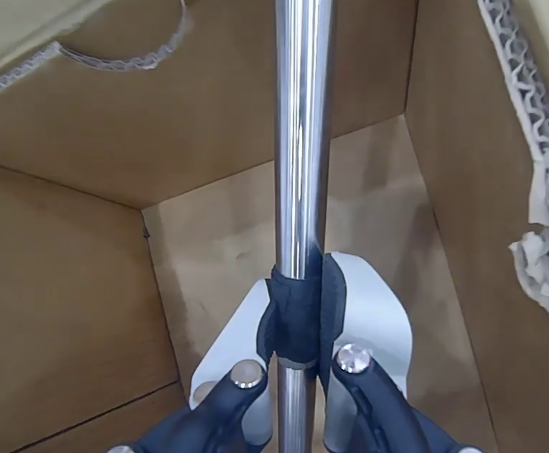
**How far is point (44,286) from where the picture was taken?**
From the viewpoint of this photo, point (44,286) is 19.4 cm away.

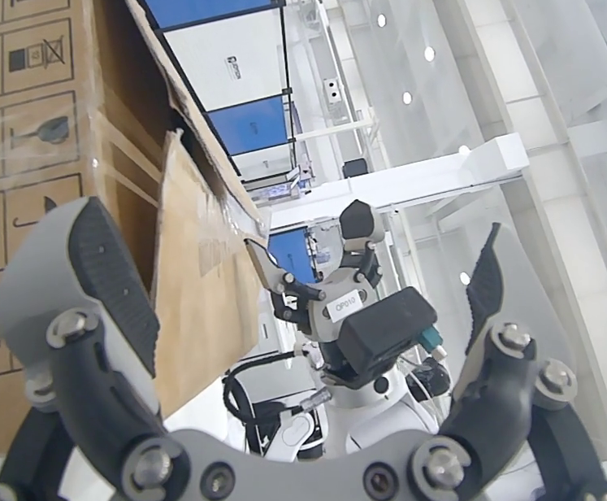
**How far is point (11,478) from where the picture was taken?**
From the viewpoint of this photo, point (11,478) is 7.4 cm away.

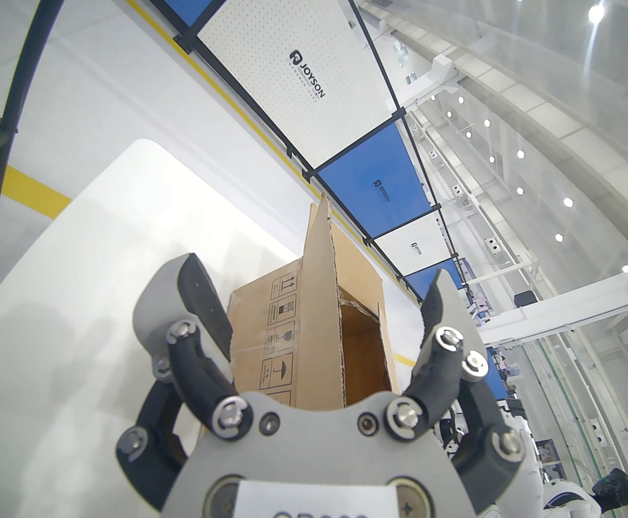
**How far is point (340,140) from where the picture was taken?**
From the viewpoint of this photo, point (340,140) is 230.9 cm away.

